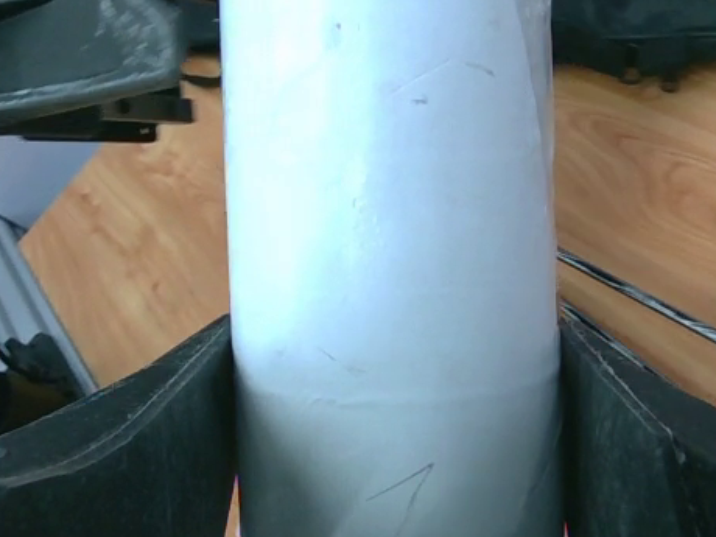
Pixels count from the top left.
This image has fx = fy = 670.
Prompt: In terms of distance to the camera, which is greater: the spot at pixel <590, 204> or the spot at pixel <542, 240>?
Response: The spot at pixel <590, 204>

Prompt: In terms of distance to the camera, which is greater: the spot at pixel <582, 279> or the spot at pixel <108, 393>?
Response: The spot at pixel <582, 279>

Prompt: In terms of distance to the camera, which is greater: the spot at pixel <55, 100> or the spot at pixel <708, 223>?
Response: The spot at pixel <708, 223>

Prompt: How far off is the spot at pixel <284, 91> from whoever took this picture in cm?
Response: 10.5 centimeters

